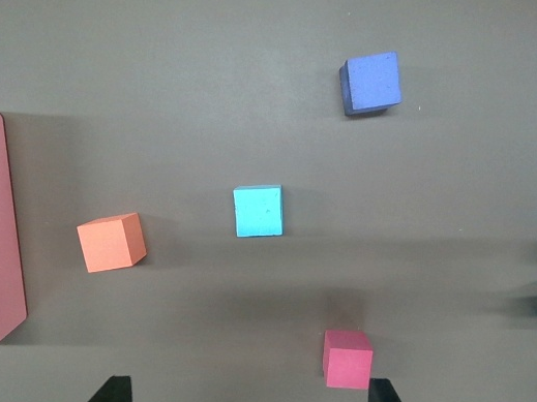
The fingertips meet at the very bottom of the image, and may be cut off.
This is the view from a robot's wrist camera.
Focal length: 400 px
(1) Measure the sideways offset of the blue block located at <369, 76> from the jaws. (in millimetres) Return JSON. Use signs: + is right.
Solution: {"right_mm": 118}
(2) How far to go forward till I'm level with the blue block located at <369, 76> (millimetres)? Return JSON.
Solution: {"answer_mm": 325}
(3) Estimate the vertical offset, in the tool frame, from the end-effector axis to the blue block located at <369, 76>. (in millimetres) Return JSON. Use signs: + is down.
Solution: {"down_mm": -221}
